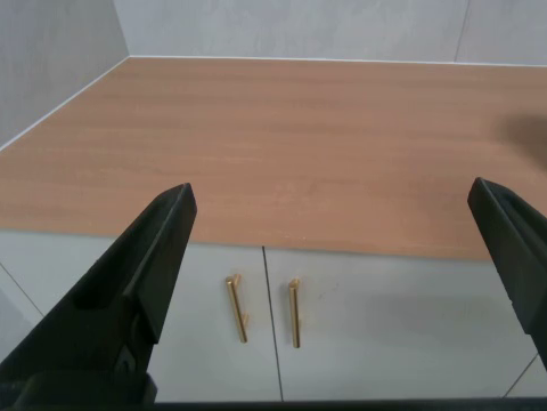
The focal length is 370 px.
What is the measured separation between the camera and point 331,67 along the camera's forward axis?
0.865 meters

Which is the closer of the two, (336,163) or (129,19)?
(336,163)

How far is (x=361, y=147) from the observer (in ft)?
1.861

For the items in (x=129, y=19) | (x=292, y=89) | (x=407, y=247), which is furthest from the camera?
(x=129, y=19)

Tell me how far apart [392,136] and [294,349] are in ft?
1.304

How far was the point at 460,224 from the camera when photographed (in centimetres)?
42.0

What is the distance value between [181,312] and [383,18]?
0.741 meters

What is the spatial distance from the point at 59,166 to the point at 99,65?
0.370 m

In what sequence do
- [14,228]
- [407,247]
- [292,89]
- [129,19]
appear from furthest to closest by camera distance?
[129,19], [292,89], [14,228], [407,247]

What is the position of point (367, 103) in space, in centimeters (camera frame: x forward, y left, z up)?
(69.6, -17.9, 19.4)

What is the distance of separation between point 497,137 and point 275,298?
1.443 ft

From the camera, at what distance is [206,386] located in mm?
831

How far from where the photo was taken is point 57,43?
73.0cm

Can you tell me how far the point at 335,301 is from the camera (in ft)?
1.680

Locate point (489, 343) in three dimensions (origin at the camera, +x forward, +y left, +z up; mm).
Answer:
(527, -326, -208)

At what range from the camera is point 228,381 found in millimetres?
792

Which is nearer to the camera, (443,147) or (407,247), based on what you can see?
(407,247)

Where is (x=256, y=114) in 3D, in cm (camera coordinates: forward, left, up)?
(68.0, 2.9, 16.4)

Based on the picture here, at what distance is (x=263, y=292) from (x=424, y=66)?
0.667m

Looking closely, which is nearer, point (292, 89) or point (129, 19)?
point (292, 89)

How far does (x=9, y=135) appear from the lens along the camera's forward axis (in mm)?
652

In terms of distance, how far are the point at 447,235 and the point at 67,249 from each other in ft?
1.617

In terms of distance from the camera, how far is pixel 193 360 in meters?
0.735
